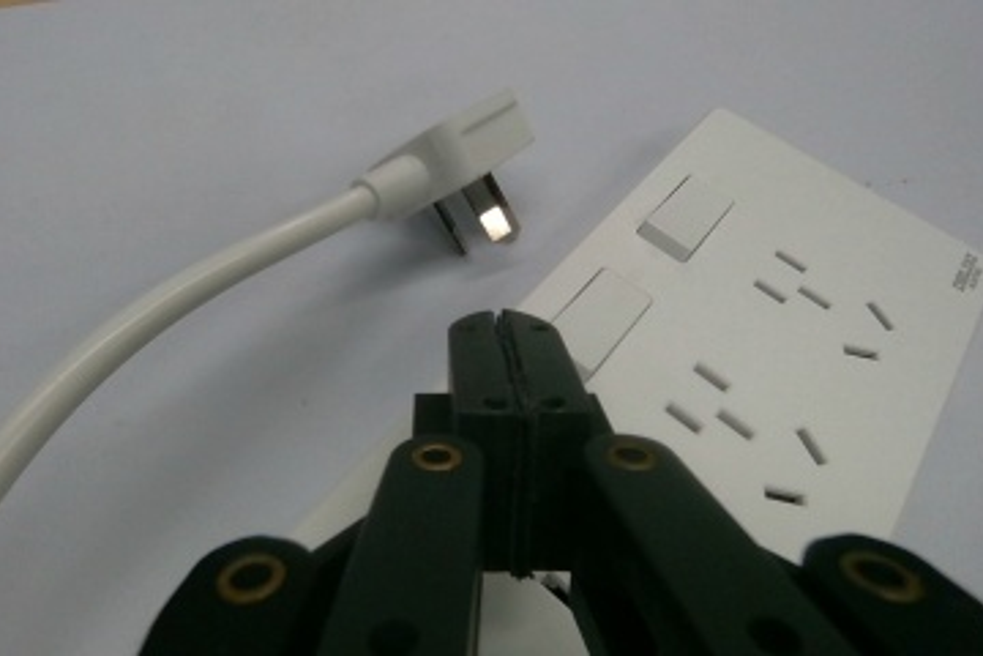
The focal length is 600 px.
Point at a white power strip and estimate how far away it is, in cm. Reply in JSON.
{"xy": [760, 304], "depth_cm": 13.8}
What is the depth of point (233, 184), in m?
0.176
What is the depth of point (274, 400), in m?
0.142
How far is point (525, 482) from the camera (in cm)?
7.9
